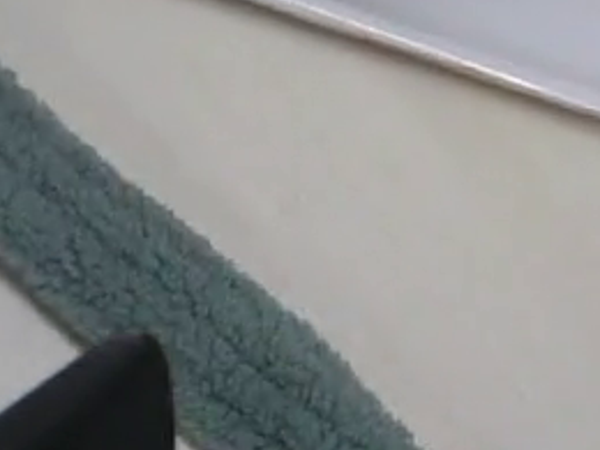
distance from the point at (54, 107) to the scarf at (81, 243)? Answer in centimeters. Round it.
4 centimeters or so.
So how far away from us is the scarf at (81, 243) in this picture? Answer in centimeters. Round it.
Maybe 27 centimeters.
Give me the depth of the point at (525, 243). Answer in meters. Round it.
The camera is 0.30 meters from the point at (525, 243).
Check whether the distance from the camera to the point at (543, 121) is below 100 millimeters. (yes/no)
No
